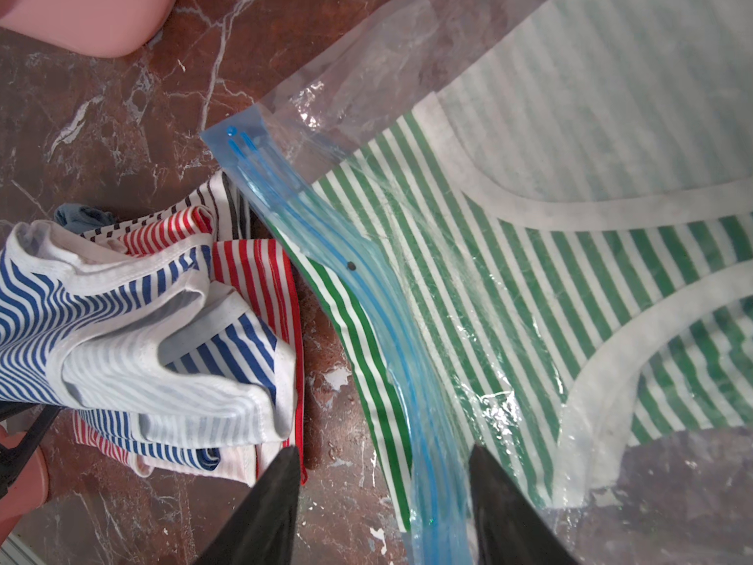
- Current distance from fingertips to the blue zip strip located at (379, 308)? Reply in plain English.
- I'd put it at 9.5 centimetres.
